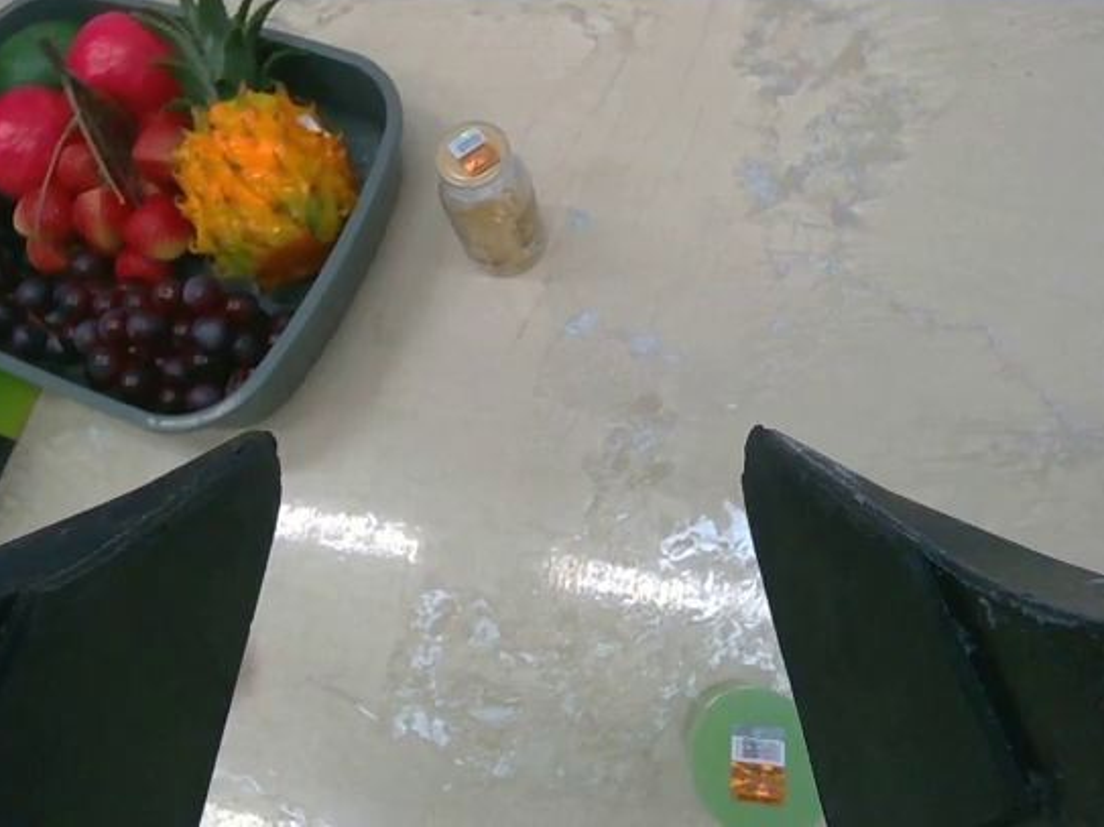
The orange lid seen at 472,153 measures 37 mm across.
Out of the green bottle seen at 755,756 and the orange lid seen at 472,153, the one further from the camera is the orange lid.
